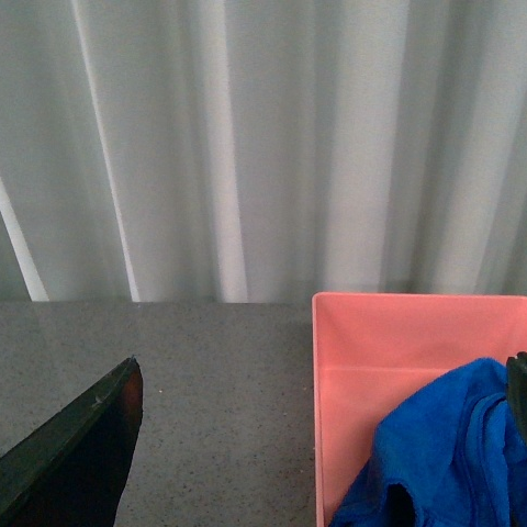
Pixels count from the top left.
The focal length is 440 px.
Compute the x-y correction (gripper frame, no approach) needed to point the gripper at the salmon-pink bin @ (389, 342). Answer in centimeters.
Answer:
Right by 12.2 cm; down by 26.7 cm
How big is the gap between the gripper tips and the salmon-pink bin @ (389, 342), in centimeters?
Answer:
44.4 cm
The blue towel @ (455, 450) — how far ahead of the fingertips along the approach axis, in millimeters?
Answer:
172 mm
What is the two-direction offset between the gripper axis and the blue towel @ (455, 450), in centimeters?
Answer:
Right by 14.4 cm; down by 25.5 cm
